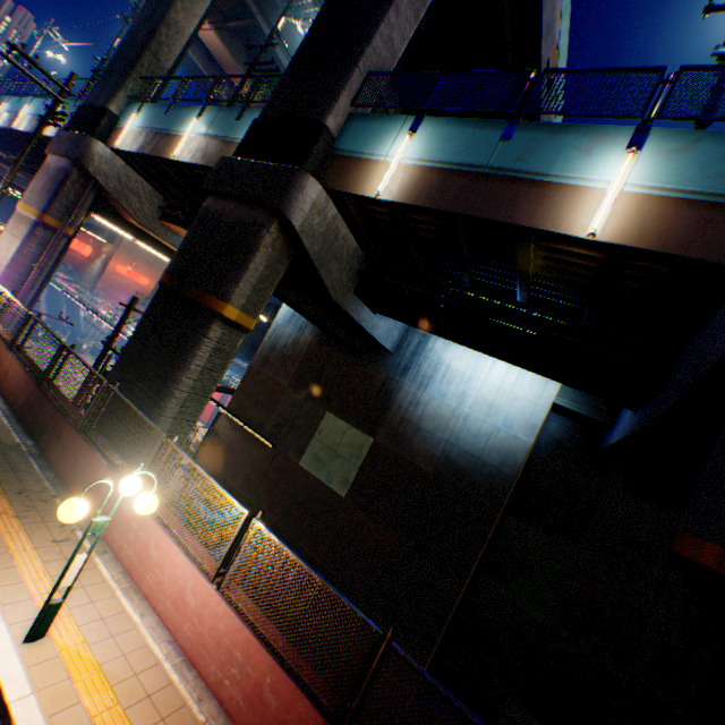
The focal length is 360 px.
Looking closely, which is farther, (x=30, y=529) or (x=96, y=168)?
(x=96, y=168)

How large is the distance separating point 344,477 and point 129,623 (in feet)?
39.4

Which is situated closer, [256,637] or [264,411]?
[256,637]

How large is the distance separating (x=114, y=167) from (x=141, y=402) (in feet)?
47.1

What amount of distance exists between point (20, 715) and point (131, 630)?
61.3 inches

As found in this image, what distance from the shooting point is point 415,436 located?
16234 millimetres

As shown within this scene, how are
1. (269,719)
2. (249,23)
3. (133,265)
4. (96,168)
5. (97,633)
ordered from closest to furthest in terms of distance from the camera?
(269,719), (97,633), (96,168), (249,23), (133,265)

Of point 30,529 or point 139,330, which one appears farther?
point 139,330

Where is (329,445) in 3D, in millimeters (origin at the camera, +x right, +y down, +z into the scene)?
(-1648, 4106, 17875)

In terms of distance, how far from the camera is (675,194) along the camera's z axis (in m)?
6.57

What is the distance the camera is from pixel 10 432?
8.54 m

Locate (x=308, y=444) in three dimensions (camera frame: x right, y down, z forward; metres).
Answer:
(-2.73, 4.16, 18.36)

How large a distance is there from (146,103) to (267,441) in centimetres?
1676

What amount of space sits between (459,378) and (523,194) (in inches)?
372

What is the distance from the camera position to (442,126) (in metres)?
9.23

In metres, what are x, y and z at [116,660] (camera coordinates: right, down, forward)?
(-3.29, 3.99, 4.84)

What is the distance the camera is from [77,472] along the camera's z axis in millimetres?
7621

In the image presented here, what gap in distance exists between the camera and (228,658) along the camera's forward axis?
5086mm

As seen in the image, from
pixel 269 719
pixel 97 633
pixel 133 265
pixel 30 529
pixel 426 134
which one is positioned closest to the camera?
pixel 269 719

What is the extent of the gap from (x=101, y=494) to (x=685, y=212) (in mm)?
12096

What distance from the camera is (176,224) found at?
19.3 m

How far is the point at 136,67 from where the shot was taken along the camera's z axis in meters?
17.4

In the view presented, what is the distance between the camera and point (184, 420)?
33.8 feet
